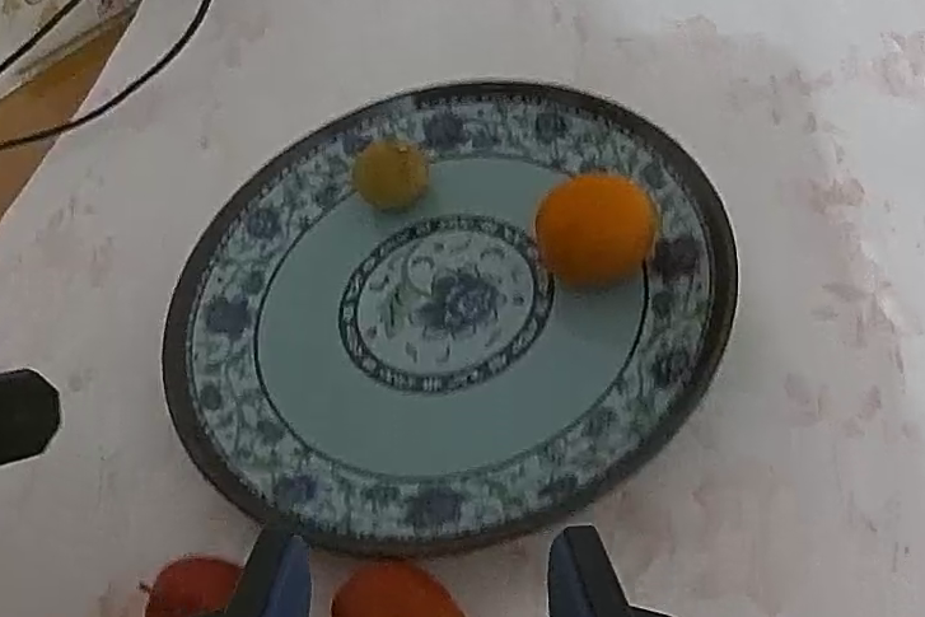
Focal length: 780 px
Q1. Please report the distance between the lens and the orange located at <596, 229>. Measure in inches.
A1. Looks like 8.3 in.

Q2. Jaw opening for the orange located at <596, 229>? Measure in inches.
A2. 1.4 in or so.

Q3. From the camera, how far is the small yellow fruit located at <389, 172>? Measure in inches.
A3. I'd estimate 10.1 in.

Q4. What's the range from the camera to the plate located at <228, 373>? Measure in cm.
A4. The camera is 24.1 cm from the plate located at <228, 373>.

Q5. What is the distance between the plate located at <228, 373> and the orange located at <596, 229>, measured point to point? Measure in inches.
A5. Around 4.7 in.

